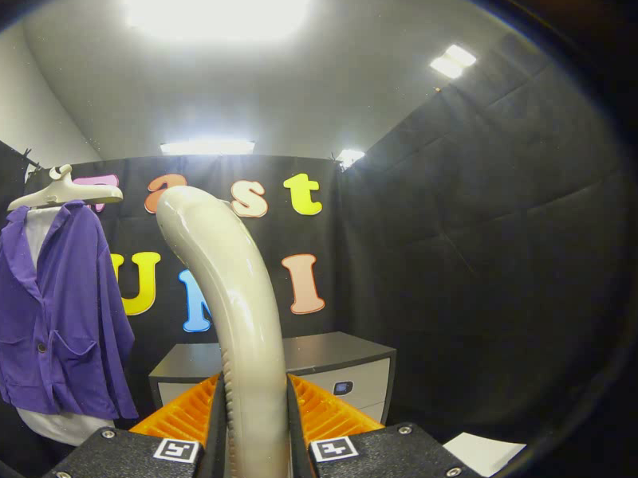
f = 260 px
Say how far the spot at pixel (x=294, y=186) is from the spot at pixel (x=200, y=328). Use centimetres. A rough figure will do. Return JSON. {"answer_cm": 90}
Say how far the spot at pixel (x=313, y=199) is from the spot at pixel (x=167, y=299). Use centimetres. A rough figure will do. Return JSON. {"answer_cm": 88}
Say how far the spot at pixel (x=386, y=362) is from the spot at pixel (x=150, y=362). Use centimetres. A rough figure will do. Return JSON. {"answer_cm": 86}
Depth to the spot at pixel (x=377, y=154), please. Use centimetres. A rough figure will do. Return JSON. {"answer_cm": 115}
How far off is the spot at pixel (x=386, y=362) from whoever took this picture in centimetres? A rough figure will do. Return JSON. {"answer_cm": 51}
Estimate the camera's range to the spot at pixel (x=200, y=328). Use centimetres. A rough figure will do. Return JSON. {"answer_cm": 89}
